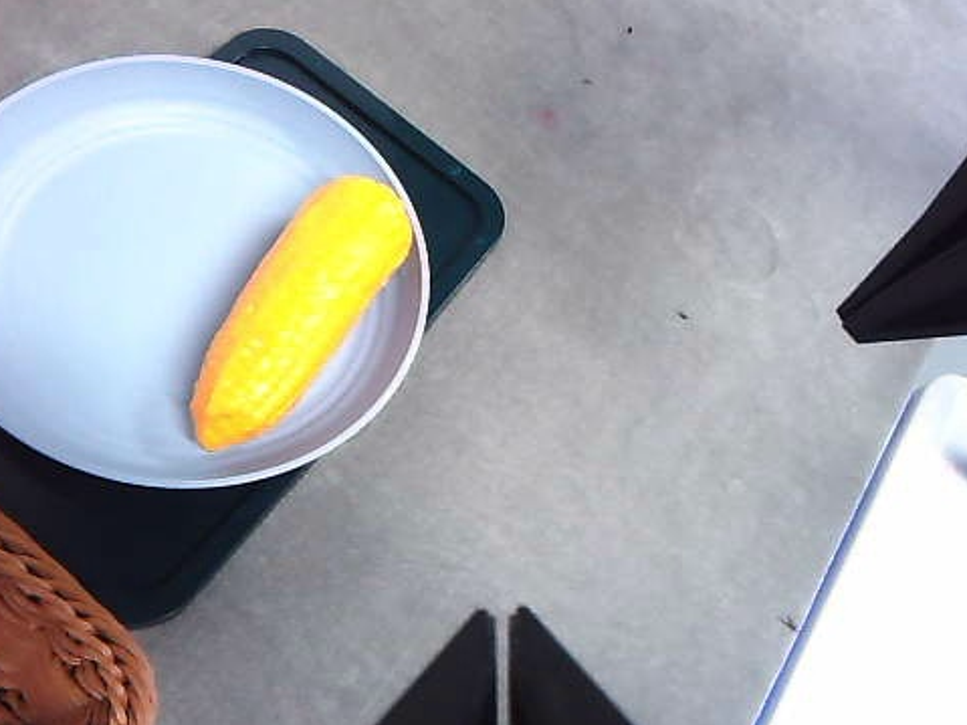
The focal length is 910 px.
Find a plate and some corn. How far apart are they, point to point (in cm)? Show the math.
Plate: at (65, 231), depth ≈ 40.0 cm
Corn: at (297, 309), depth ≈ 37.4 cm
Gap in the image plane ≈ 11.2 cm
Depth gap = 40.0 − 37.4 = 2.6 cm
Distance = √(gap in the image plane² + depth gap²) = √(11.2² + 2.6²) = 11.5 cm
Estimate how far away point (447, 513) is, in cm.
40.8
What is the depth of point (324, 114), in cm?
43.1
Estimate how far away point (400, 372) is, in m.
0.39
